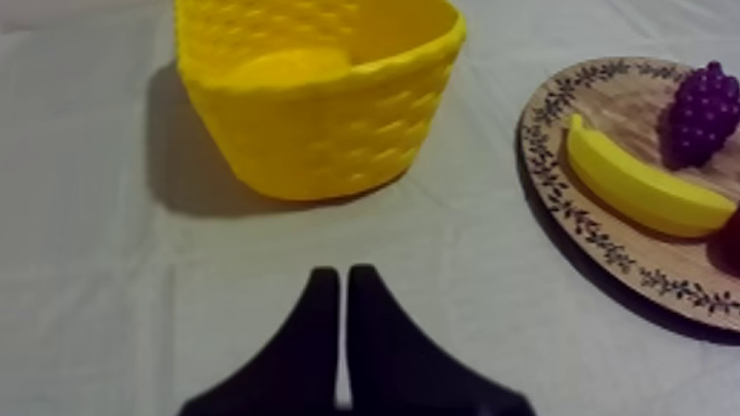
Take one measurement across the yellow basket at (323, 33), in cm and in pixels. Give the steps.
Physical span ≈ 16.7 cm
Opposite edges: (184, 79), (453, 61)
Span in the image = √((453 − 184)² + (79 − 61)²) = 270 px
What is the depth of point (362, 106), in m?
0.327
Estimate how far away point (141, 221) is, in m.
0.387
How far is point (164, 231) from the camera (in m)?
0.379
